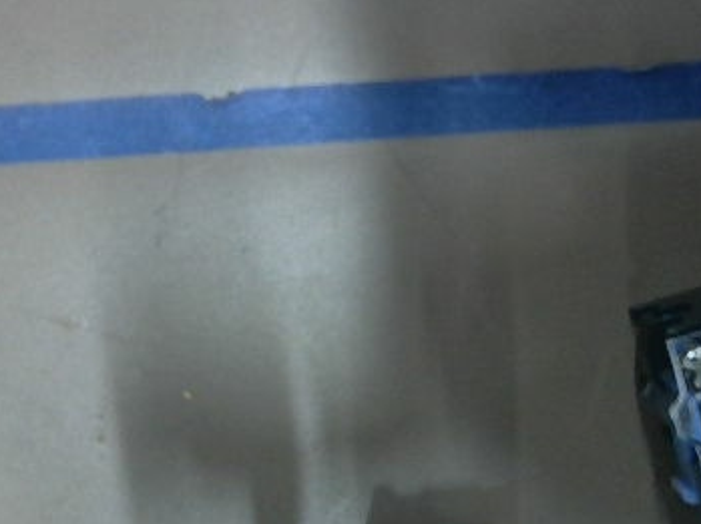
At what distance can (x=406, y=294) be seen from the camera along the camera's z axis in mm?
171

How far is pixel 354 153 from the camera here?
168 mm

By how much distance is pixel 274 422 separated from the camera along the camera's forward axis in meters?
0.176

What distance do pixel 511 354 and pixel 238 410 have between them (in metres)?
0.052

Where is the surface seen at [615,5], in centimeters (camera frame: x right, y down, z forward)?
(4.6, -4.5, 16.2)

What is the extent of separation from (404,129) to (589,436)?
0.221 ft

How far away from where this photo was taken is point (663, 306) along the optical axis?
0.530ft

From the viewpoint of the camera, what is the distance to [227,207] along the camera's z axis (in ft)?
0.561

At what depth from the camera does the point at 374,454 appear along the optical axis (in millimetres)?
176

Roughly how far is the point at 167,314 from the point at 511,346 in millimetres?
63

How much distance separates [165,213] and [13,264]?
1.14 inches

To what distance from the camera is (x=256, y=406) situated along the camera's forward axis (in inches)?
6.92

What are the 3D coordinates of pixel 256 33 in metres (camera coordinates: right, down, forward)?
(-0.016, -0.039, 0.167)

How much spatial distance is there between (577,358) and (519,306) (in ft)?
0.049

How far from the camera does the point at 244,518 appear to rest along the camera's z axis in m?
0.179

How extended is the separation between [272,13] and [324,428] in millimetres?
75

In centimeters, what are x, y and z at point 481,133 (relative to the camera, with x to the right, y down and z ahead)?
(2.3, -2.3, 16.7)

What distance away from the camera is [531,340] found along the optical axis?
171 millimetres
